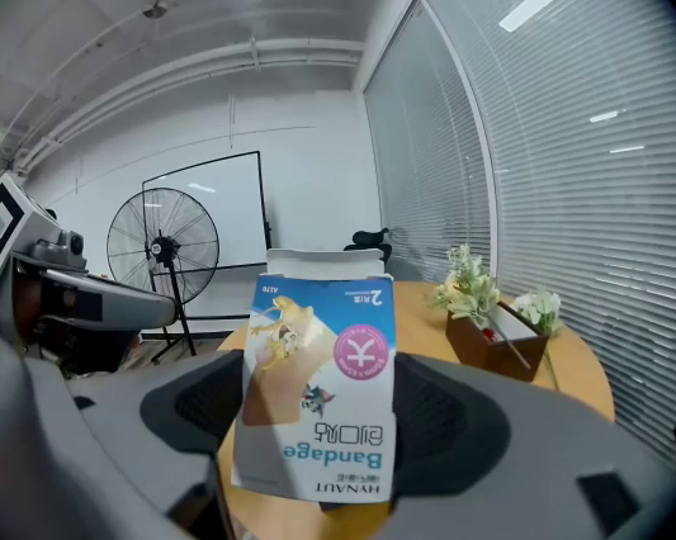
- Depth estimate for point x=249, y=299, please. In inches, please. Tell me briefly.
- 67.2 in.
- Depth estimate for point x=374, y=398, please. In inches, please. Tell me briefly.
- 3.3 in.
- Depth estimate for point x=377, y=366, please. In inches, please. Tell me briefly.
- 3.5 in.
